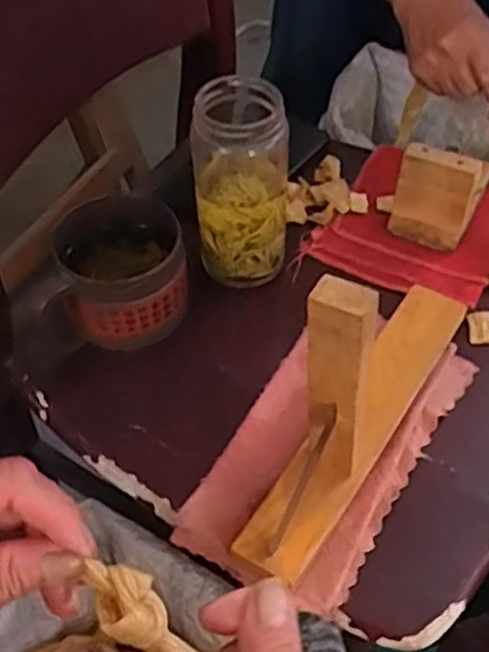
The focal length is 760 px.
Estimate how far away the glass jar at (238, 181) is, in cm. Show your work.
Opposite edges: (238, 75), (238, 288)
True size ≈ 16.4 cm
Apparent size = 288 − 75 = 213 px
Depth = focal length × true size / apparent size = 760 × 16.4 / 213 = 58.5 cm
